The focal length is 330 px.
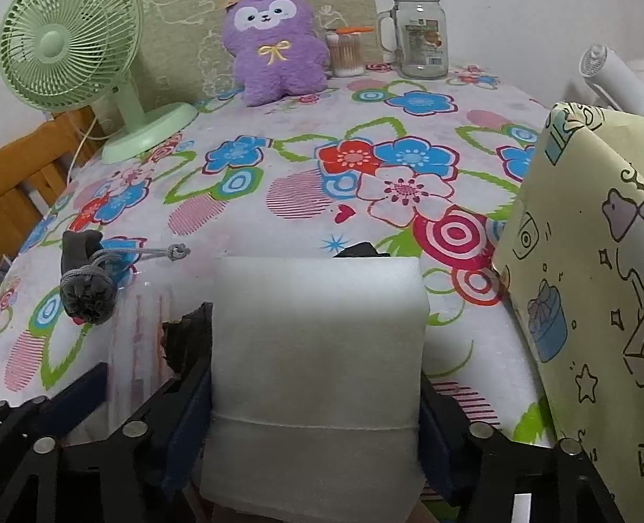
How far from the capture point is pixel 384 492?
2.96 inches

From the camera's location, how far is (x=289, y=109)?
38.3cm

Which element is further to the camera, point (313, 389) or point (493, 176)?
point (493, 176)

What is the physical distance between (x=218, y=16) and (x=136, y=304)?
1.663 feet

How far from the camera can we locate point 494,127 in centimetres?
28.3

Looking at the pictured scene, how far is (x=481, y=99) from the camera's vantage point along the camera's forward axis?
340 mm

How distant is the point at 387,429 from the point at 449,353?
67 mm

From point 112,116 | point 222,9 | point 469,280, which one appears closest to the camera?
point 469,280

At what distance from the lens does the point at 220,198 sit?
0.260m

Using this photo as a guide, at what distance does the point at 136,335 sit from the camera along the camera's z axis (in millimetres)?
172

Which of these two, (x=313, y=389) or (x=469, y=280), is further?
(x=469, y=280)

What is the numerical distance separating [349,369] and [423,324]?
26mm

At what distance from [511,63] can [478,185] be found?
1.755 feet

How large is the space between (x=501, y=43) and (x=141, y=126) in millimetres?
677

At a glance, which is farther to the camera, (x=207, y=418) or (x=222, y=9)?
(x=222, y=9)

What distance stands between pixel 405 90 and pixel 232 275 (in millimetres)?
386

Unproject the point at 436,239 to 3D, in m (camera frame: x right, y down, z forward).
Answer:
(0.068, -0.014, 0.188)

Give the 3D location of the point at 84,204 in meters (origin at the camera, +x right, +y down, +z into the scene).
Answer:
(-0.296, -0.077, 0.330)

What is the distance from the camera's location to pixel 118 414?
0.133m

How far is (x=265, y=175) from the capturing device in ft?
0.889

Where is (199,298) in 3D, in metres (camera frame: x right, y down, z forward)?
(-0.073, 0.022, 0.186)

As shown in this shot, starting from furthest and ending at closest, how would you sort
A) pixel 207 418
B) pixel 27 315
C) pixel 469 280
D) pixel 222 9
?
1. pixel 222 9
2. pixel 27 315
3. pixel 469 280
4. pixel 207 418

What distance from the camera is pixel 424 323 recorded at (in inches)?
3.67
